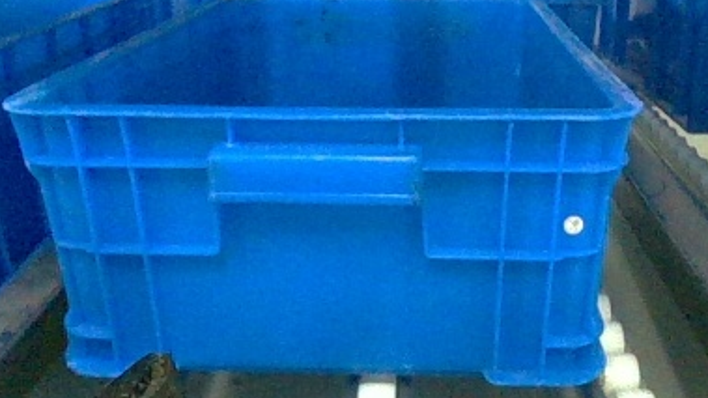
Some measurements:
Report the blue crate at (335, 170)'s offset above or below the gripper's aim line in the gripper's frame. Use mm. 89 millimeters down
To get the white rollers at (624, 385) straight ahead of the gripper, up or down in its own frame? down
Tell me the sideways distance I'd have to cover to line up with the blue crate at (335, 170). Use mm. 50 millimeters to the left
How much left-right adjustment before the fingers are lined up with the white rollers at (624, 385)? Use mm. 112 millimeters to the right
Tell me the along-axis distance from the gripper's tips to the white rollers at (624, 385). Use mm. 263 millimeters
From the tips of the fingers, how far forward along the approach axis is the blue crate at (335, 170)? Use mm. 243 millimeters
